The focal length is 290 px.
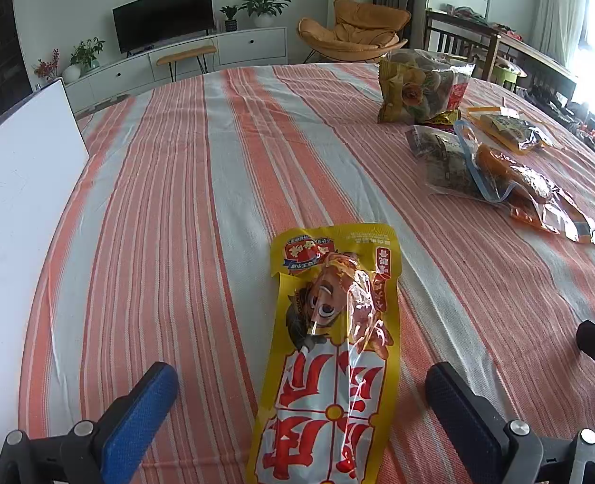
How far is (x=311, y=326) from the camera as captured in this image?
10.0 cm

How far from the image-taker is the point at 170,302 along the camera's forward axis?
0.437ft

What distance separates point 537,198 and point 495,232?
61mm

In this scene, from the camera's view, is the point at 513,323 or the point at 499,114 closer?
the point at 513,323

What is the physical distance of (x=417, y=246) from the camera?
0.157 metres

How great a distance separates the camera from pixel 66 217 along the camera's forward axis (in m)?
0.187

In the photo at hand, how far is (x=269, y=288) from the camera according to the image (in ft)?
0.455

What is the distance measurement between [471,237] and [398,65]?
0.165m

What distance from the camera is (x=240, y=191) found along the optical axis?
192 mm

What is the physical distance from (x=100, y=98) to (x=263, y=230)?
9.575 feet

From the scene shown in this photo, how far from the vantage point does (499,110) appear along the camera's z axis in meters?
0.292

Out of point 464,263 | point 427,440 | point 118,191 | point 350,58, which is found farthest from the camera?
point 350,58

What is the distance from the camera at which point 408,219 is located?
17.3 cm

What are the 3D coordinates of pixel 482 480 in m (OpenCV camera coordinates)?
(0.050, 0.061, 0.047)

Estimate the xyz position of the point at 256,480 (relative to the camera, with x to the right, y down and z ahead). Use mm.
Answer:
(-13, 73, 69)

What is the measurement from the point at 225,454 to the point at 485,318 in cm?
13.6

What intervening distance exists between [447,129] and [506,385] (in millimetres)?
242

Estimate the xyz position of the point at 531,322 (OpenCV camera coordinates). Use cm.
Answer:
(13.0, 3.9, 12.0)

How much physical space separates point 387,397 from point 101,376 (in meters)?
0.126

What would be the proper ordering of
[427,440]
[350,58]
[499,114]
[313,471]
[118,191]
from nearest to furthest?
[313,471] < [427,440] < [118,191] < [499,114] < [350,58]

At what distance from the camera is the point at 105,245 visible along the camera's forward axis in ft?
0.533

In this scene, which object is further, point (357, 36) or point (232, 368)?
point (357, 36)

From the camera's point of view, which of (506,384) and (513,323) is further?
(513,323)
